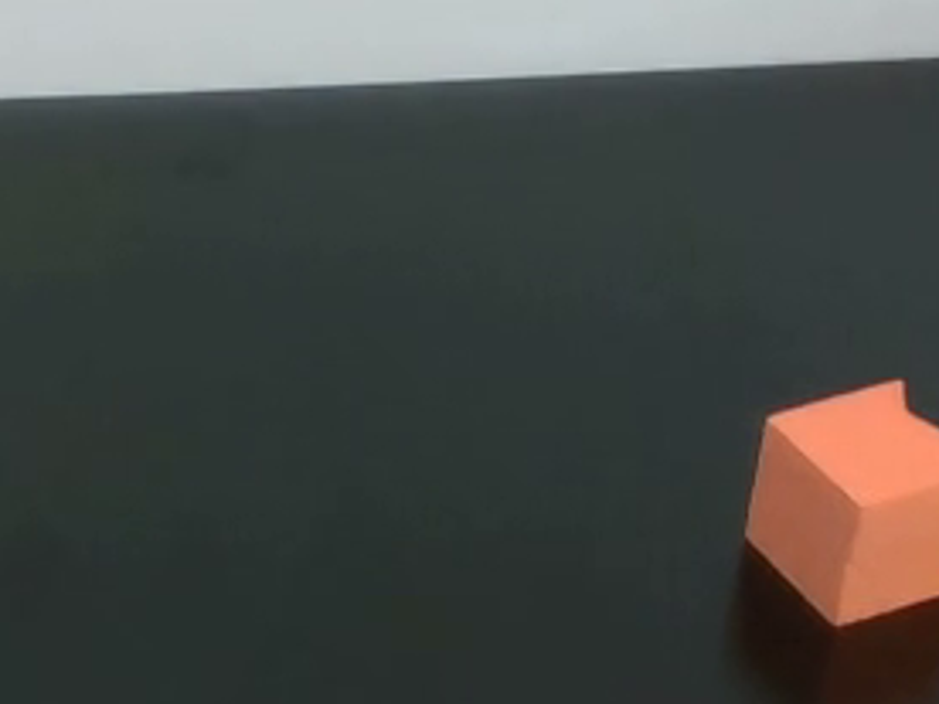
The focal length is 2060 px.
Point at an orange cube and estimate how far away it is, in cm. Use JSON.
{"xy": [869, 498], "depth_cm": 47.1}
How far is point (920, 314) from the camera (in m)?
0.59
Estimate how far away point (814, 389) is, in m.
0.56
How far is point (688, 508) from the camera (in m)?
0.53
